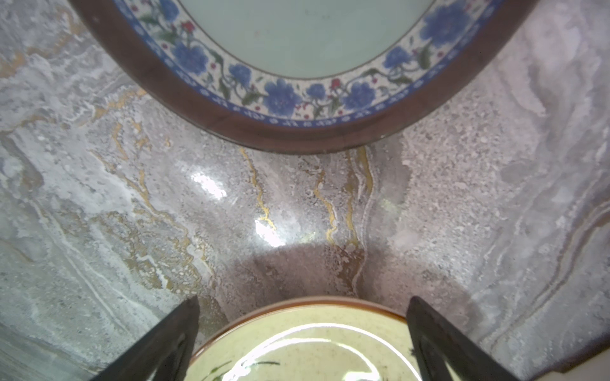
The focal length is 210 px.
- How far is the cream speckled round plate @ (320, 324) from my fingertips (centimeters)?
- Close to 2.6cm.
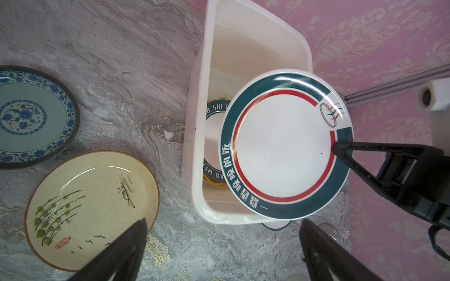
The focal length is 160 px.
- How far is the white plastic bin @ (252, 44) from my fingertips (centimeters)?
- Close to 34.1cm.
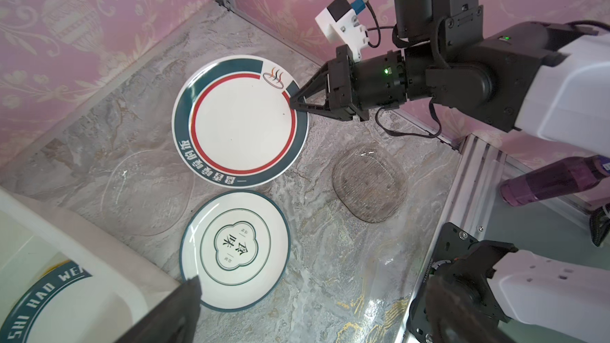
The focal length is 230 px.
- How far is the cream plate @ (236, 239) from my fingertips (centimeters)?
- Close to 34.9cm.
